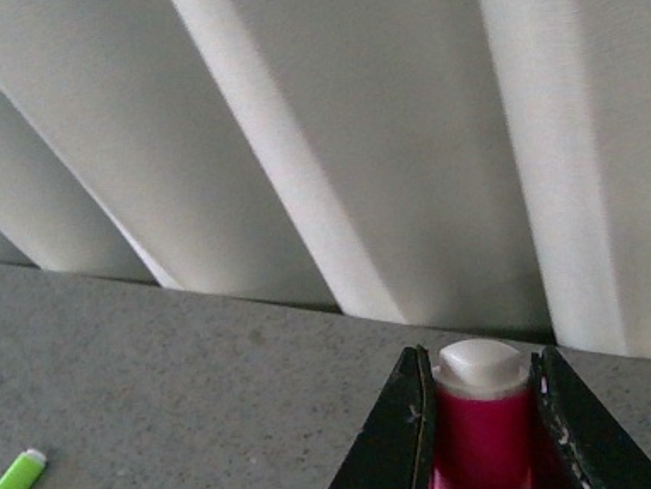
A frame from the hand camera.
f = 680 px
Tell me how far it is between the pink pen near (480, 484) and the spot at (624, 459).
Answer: 2.3 cm
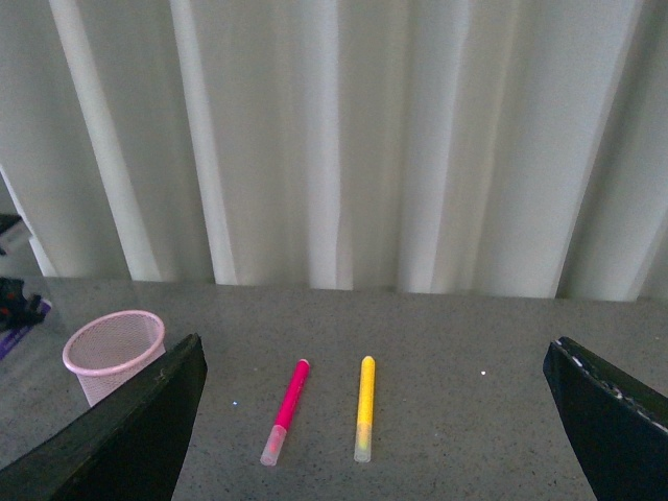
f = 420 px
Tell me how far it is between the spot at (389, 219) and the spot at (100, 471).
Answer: 58.8 cm
